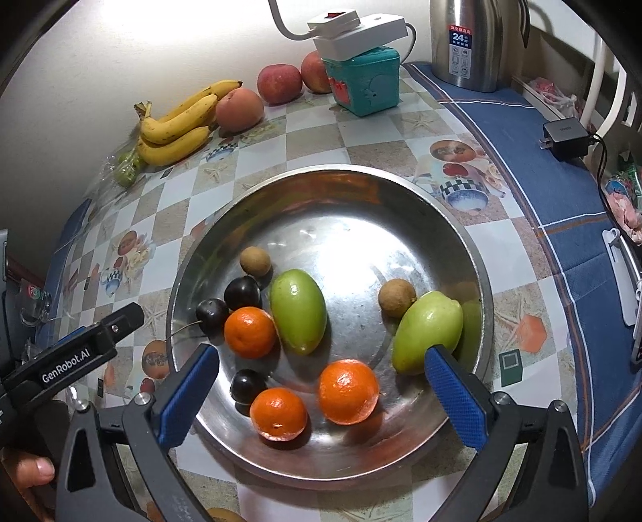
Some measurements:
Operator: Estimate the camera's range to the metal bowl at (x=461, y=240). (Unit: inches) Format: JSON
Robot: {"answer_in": 5.6}
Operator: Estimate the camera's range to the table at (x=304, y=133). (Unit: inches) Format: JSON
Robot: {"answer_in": 10.7}
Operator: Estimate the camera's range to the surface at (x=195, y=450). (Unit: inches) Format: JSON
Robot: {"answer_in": 6.1}
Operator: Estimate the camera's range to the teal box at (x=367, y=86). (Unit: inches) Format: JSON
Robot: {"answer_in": 8.8}
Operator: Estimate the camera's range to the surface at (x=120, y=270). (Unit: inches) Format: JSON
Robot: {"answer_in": 10.5}
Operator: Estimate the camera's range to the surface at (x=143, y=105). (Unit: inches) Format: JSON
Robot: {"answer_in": 11.3}
